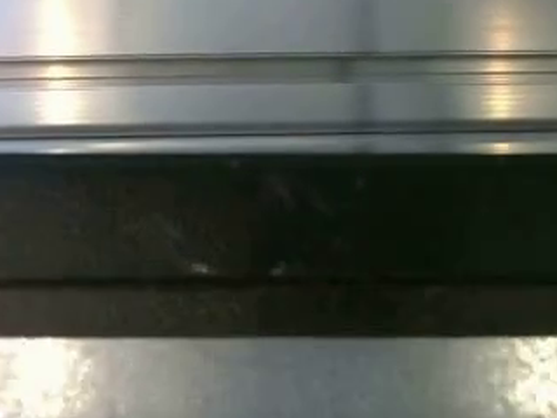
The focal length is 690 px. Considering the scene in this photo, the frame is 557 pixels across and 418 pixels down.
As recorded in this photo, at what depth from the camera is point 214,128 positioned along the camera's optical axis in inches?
8.97

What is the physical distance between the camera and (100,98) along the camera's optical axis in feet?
0.74

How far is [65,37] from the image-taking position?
0.729ft

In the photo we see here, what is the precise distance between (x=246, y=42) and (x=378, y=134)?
0.175ft

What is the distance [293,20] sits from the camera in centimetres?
22.6

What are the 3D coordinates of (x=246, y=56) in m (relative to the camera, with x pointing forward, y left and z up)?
(0.226, 0.011, 0.050)

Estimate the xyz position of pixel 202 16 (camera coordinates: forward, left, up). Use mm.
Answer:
(224, 25, 64)

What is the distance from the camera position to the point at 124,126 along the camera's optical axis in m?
0.23

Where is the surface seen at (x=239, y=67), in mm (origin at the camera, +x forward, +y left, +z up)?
(227, 13, 47)

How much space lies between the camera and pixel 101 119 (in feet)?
0.74

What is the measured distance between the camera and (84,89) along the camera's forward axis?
22.5 cm

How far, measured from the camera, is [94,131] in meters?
0.23

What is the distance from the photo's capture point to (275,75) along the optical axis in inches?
8.97
